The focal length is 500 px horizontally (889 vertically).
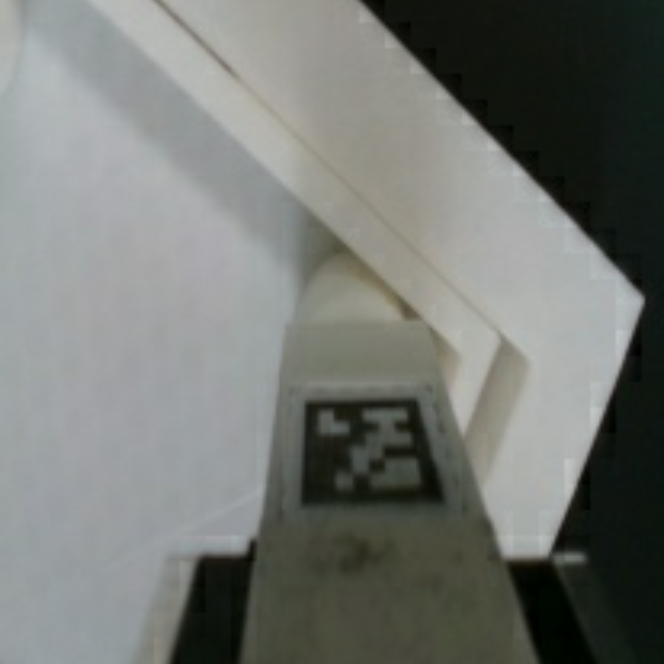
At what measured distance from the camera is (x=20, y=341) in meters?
0.14

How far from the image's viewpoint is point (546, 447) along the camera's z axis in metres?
0.13

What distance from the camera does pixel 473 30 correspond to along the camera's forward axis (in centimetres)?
13.5

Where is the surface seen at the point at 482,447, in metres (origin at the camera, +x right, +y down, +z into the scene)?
(0.038, 0.017, 0.129)

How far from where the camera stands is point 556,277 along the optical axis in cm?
11.9

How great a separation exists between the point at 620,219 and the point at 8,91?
16.8 centimetres

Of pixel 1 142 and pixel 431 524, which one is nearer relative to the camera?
pixel 431 524

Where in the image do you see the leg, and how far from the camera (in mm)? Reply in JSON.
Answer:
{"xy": [351, 293], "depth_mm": 125}

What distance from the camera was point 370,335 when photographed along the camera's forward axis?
0.331 feet

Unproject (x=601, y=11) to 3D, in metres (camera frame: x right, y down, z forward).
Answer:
(0.072, -0.048, 0.134)

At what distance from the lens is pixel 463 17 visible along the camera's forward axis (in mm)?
134

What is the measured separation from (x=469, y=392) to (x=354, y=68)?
51 millimetres

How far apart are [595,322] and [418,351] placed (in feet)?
0.17

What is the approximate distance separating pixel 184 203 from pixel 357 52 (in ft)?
0.18

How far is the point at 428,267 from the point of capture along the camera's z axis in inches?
4.63

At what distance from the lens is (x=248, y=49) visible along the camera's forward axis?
0.11 meters

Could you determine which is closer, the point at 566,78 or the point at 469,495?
the point at 469,495

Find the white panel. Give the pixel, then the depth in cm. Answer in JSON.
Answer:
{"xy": [104, 357], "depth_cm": 14.5}

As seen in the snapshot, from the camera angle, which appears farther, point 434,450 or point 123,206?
point 123,206
